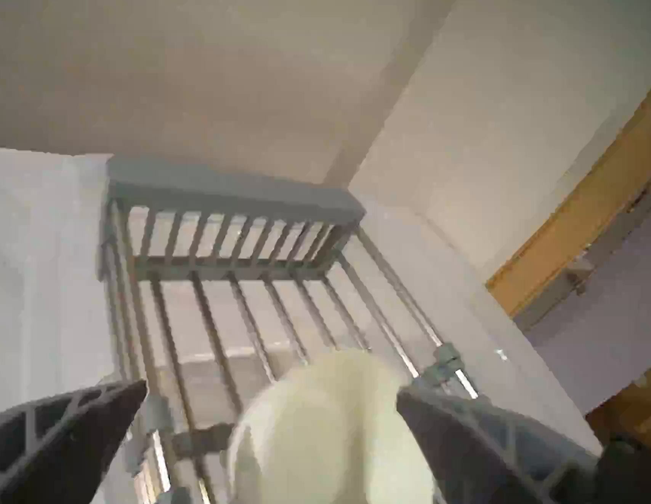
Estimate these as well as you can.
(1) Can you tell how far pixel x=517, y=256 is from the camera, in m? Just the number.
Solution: 1.000
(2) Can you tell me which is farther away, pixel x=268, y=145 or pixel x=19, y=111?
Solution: pixel x=268, y=145
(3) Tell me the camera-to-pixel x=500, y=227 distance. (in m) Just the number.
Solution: 0.937
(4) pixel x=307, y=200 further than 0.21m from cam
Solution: yes
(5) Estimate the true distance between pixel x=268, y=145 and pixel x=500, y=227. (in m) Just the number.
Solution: 0.654
